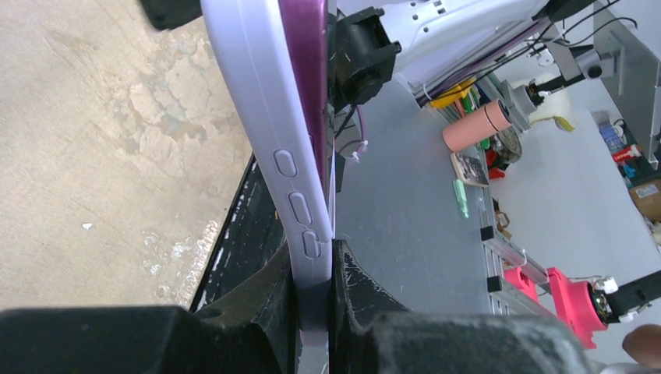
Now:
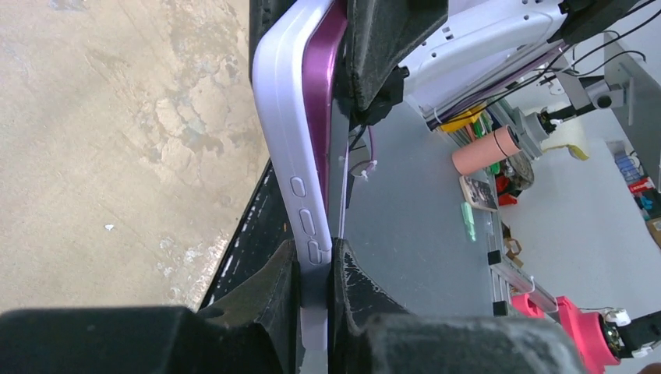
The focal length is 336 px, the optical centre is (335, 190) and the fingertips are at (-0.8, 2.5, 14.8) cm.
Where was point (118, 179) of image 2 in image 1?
[93, 174]
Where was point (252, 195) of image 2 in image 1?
[240, 183]
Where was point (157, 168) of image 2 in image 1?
[136, 160]
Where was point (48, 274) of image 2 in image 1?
[22, 281]
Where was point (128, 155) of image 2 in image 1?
[102, 147]
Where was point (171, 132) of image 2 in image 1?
[148, 119]
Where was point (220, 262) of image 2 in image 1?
[210, 255]
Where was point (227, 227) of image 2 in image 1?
[216, 218]
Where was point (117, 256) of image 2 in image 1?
[98, 257]
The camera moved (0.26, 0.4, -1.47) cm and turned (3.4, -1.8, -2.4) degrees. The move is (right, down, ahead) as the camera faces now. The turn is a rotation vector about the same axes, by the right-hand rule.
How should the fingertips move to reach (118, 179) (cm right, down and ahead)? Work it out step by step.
In image 1: (93, 174)
Lens distortion: small
With the camera's turn undone = (93, 174) rotated by (-3.4, 1.8, 2.4) degrees = (110, 184)
Disparity in x = 110 - 118 = -8 px, too small to triangulate
Depth by eye ≈ 28.9 cm
Right of the camera = (x - centre x) * depth / focal length = (118 - 335) * 28.9 / 336 = -18.7 cm
Down from the camera = (y - centre y) * depth / focal length = (179 - 190) * 28.9 / 336 = -0.9 cm
Offset = (right, down, depth) - fingertips = (-18.7, -0.9, 28.9) - (-0.8, 2.5, 14.8) = (-17.9, -3.4, 14.1) cm
If I closed now, would that point be between the fingertips? no
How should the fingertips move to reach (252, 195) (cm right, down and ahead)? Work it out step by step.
In image 1: (240, 183)
Lens distortion: small
With the camera's turn undone = (240, 183) rotated by (-3.4, 1.8, 2.4) degrees = (251, 199)
Disparity in y = 199 - 195 = 4 px, too small to triangulate
Depth by eye ≈ 37.8 cm
Right of the camera = (x - centre x) * depth / focal length = (252 - 335) * 37.8 / 336 = -9.3 cm
Down from the camera = (y - centre y) * depth / focal length = (195 - 190) * 37.8 / 336 = 0.6 cm
Offset = (right, down, depth) - fingertips = (-9.3, 0.6, 37.8) - (-0.8, 2.5, 14.8) = (-8.5, -1.9, 23.0) cm
If I closed now, would that point be between the fingertips? no
